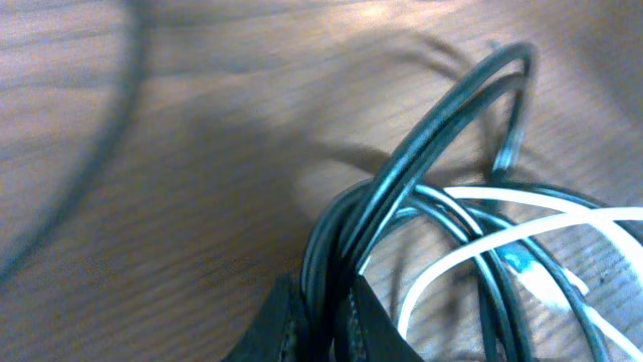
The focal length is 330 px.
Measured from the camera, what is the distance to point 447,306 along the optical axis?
118 mm

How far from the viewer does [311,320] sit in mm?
85

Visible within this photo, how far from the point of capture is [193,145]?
110mm

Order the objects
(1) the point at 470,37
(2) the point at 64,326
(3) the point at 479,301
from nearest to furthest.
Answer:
(2) the point at 64,326, (3) the point at 479,301, (1) the point at 470,37

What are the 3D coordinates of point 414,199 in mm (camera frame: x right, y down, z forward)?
(31, 6, 113)

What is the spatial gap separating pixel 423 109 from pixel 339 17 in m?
0.05

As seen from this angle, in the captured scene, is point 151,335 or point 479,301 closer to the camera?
point 151,335

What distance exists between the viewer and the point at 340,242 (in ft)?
0.31

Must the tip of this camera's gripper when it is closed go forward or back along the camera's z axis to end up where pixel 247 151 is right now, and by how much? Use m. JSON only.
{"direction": "forward", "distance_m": 0.018}

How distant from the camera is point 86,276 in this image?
0.318 ft

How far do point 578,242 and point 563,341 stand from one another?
40 mm

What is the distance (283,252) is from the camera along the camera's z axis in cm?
11.0

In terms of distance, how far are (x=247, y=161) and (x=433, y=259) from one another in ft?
0.25

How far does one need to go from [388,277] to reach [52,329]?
0.341 ft

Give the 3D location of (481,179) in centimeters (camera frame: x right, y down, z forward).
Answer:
(6.3, -0.1, 13.1)

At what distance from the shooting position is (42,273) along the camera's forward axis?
0.311 feet

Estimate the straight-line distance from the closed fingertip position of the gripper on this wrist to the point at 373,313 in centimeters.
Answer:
3.0

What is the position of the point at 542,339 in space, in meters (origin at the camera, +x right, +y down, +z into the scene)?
(0.084, 0.061, 0.124)

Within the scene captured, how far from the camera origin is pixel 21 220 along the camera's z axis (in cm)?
9.6

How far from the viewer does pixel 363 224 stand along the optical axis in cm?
9.4

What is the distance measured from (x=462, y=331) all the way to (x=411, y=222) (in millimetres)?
43

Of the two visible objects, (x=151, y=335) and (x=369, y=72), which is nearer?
(x=151, y=335)

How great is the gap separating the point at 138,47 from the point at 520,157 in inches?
6.08

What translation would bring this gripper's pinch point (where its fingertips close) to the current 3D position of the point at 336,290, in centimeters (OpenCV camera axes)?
(0.4, -0.4, -0.6)

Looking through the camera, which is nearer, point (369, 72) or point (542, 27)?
point (369, 72)

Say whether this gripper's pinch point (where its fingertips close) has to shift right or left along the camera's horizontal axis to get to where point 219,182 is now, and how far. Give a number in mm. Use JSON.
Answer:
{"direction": "left", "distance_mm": 34}

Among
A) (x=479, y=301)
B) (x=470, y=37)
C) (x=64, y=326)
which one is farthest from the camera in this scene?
(x=470, y=37)
